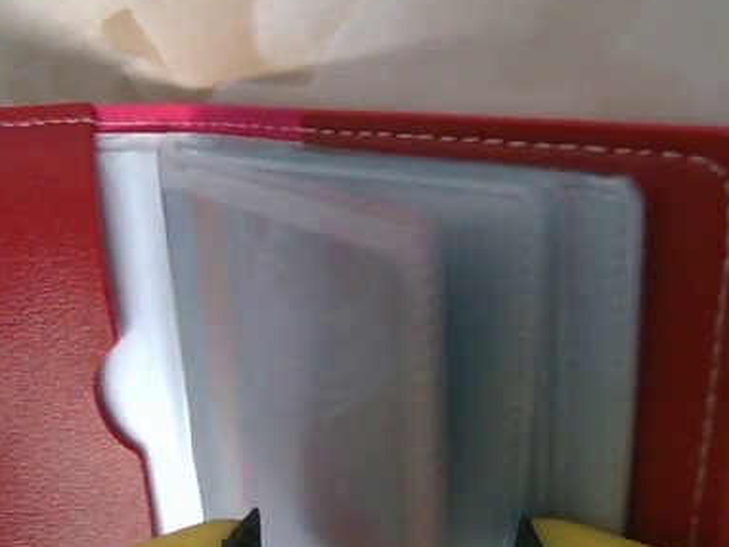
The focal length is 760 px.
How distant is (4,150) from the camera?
0.126 m

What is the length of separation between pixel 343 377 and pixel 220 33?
54 mm

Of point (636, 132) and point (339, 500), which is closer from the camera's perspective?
point (636, 132)

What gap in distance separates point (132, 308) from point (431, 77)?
0.069m

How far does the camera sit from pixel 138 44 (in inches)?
4.89

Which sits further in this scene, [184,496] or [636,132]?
[184,496]

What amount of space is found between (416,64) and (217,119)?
0.035 m

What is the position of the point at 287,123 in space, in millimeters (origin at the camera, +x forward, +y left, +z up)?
(107, 11, 21)

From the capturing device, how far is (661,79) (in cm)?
7.6

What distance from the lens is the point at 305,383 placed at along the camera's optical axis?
10.4 centimetres

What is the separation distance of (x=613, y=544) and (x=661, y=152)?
0.042 meters

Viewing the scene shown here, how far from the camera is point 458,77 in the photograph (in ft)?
0.297

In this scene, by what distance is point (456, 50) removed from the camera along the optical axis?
8.9cm

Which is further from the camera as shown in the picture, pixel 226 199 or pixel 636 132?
pixel 226 199

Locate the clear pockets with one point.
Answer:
(345, 381)

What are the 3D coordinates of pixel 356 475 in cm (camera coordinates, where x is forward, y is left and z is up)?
(10.0, 0.1, -2.7)

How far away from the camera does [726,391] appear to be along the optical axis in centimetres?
8.0

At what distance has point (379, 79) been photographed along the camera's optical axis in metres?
0.097
